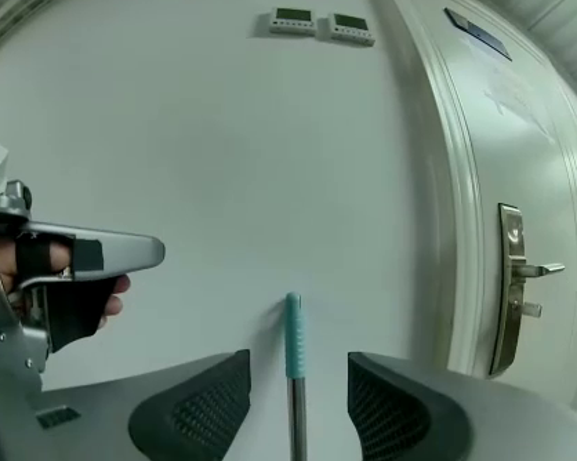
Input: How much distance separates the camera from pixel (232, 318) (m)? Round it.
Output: 0.24 m
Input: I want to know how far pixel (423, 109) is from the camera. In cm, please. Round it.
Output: 31 cm
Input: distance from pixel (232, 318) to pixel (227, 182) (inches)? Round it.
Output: 7 in
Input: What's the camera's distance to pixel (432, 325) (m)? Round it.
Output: 0.26 m
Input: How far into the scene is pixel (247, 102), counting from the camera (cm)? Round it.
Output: 29 cm
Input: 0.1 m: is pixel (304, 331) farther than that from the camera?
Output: yes
